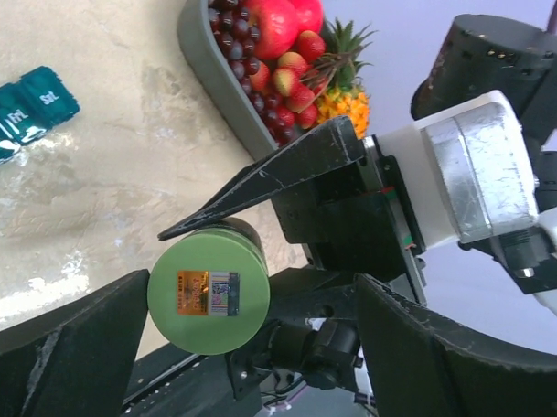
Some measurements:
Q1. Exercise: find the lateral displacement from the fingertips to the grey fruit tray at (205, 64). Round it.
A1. Left: 6 centimeters.

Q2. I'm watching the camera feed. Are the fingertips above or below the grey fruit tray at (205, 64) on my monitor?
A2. Below.

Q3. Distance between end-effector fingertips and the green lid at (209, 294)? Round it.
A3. 2 centimeters.

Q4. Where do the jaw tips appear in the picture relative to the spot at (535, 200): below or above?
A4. Below.

